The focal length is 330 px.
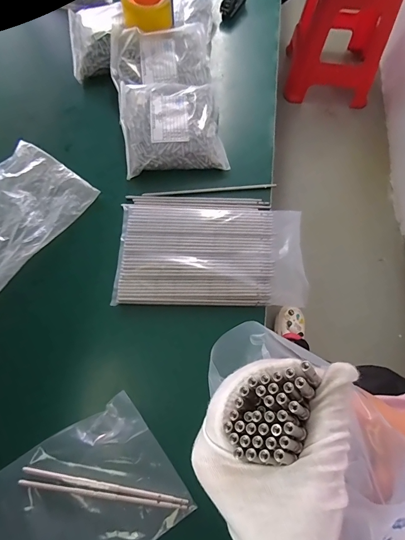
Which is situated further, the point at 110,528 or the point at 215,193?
the point at 215,193

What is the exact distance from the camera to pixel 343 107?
5.011 feet

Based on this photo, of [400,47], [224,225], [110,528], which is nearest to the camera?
[110,528]

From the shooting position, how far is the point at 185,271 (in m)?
0.558

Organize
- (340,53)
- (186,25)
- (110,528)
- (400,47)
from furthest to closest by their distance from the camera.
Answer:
(340,53) > (400,47) > (186,25) > (110,528)

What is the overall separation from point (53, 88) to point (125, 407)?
66.3 centimetres

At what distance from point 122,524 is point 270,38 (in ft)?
3.071

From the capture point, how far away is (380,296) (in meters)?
1.305

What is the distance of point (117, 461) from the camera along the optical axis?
453 millimetres

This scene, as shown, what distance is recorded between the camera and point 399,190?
1337 millimetres

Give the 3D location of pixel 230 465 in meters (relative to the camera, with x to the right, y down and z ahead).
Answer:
(0.014, 0.093, 0.150)

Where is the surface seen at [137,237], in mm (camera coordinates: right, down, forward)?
(-111, -54, 575)

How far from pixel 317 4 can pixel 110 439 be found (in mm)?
1556

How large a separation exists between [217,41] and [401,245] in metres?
1.009

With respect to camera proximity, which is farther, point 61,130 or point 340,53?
point 340,53

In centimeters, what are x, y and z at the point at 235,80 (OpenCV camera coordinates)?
(7.0, -39.1, 70.6)

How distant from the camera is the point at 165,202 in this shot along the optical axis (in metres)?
0.610

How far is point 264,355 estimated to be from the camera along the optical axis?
0.803ft

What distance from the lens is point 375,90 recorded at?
155.6cm

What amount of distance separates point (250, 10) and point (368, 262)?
985mm

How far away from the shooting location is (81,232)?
614 mm

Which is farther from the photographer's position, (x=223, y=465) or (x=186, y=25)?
(x=186, y=25)

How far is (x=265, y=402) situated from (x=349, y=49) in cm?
188.1
